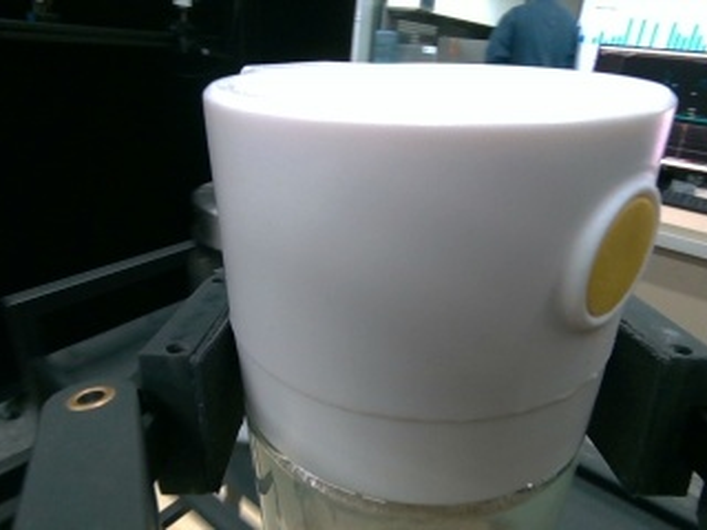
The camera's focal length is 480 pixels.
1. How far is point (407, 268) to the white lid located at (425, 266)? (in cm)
The distance is about 0.2 centimetres.
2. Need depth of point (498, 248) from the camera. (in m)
I'd estimate 0.049 metres.
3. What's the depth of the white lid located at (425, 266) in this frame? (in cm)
5.0 centimetres, roughly.
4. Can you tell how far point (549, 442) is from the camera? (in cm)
I'd say 6.6 centimetres.
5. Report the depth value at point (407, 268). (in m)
0.050 metres, roughly.
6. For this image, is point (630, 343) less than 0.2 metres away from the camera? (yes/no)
Yes
